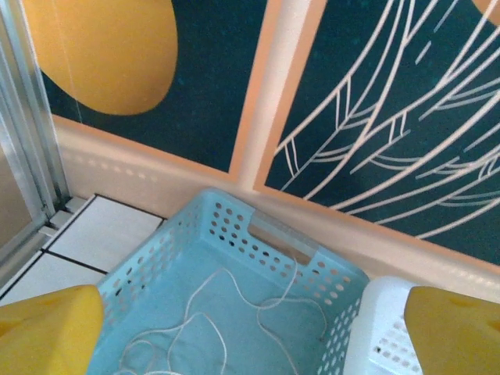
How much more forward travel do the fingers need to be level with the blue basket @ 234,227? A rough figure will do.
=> 24 centimetres
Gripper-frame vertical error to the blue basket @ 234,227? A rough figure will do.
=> down: 13 centimetres
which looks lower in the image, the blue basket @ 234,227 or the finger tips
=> the finger tips
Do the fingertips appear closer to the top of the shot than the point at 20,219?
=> no
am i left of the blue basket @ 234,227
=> no
